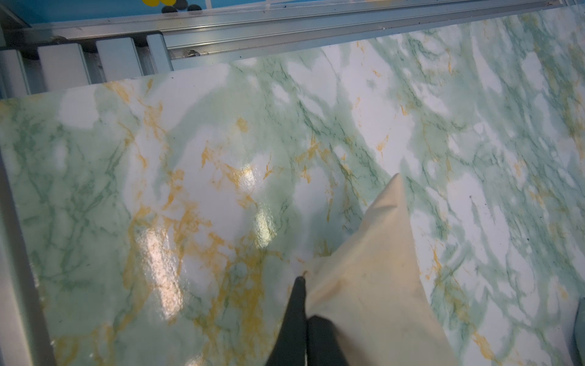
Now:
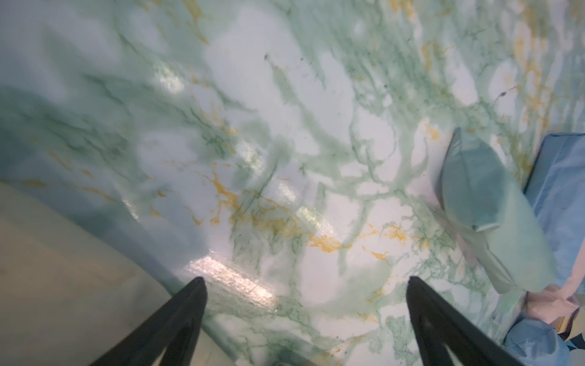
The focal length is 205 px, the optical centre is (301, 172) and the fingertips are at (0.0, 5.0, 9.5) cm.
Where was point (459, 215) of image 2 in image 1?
out of view
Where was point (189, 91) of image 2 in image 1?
[437, 199]
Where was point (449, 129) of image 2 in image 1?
[575, 296]
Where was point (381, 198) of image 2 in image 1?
[525, 329]
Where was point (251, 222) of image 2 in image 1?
[443, 291]
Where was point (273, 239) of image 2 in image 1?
[452, 314]
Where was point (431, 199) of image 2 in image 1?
[567, 359]
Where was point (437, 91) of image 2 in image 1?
[562, 259]
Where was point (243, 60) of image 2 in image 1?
[460, 194]
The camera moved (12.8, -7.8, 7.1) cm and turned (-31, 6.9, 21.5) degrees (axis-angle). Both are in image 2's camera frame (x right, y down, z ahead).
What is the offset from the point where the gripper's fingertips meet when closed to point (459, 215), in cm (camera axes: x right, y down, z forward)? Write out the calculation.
Match in image 1: out of view, so can't triangulate
Depth by eye ≈ 15.5 cm
Right of the camera ≈ 11.9 cm
Down from the camera ≈ 3.1 cm
From the fingertips = (right, down, depth) - fingertips = (11.9, 3.1, 15.5) - (0.0, 5.0, 9.5) = (11.9, -1.9, 6.0) cm
Would closing now pinch that exact spot? no
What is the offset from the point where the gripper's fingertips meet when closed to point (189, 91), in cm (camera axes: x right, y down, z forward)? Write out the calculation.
Match in image 1: (437, 199)
Lens distortion: small
Corrected for the turn = (437, 199) rotated by (31, -6.9, -21.5) degrees = (399, 34)
Shift in x = 399 - 189 = 210 px
Pixels from centre = 399 - 301 = 98 px
Depth = (focal length × move right - pixels from centre × move ahead) / shift = (205 × 12.8 - 98 × 7.1) / 210 = (2624 - 695.8) / 210 = 1928.2 / 210 = 9.2 cm
Right of the camera ≈ -5.1 cm
Down from the camera ≈ -3.4 cm
From the fingertips = (right, down, depth) - fingertips = (-5.1, -3.4, 9.2) - (0.0, 5.0, 9.5) = (-5.1, -8.4, -0.3) cm
Would closing now pinch that exact spot? no
